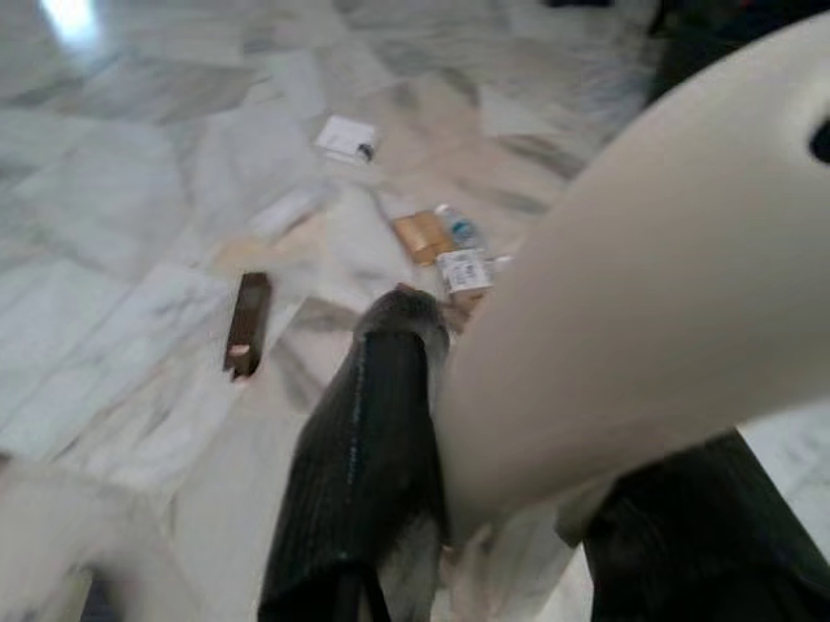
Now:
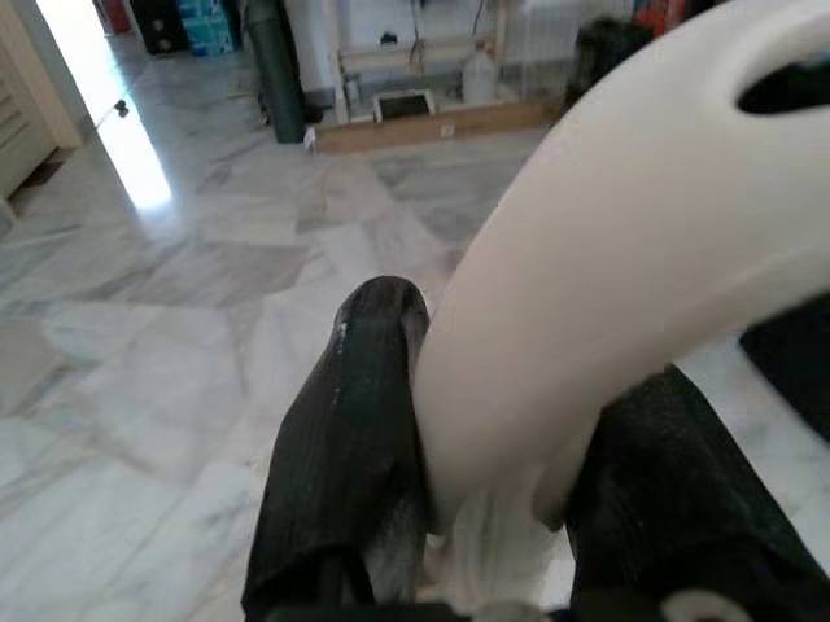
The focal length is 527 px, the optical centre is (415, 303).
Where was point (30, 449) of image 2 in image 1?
out of view
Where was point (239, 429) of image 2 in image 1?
[185, 235]
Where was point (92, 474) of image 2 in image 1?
[40, 269]
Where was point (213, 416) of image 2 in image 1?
[158, 223]
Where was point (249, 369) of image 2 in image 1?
[194, 183]
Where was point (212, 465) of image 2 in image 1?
[159, 265]
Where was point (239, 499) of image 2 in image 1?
[187, 294]
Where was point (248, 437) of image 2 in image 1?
[194, 242]
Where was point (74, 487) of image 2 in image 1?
[22, 279]
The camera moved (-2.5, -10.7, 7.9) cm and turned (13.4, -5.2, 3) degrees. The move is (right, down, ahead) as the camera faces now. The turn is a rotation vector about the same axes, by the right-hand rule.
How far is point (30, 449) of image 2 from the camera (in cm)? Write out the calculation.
Match in image 1: out of view, so can't triangulate
Depth ≈ 102.8 cm
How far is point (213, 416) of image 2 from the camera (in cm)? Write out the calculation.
Match in image 1: (158, 223)
Lens distortion: small
Corrected for the turn = (158, 223) rotated by (-13.4, 5.2, -3) degrees = (216, 359)
Disparity in y = 359 - 416 = -57 px
Pixels from centre = 359 - 303 = 56 px
Depth = (focal length * move down - pixels from centre * move ahead) / disparity = (527 * (-10.7) - 56 * 7.9) / (-57) = (-5638.9 - 442.4) / (-57) = -6081.3 / (-57) = 106.7 cm
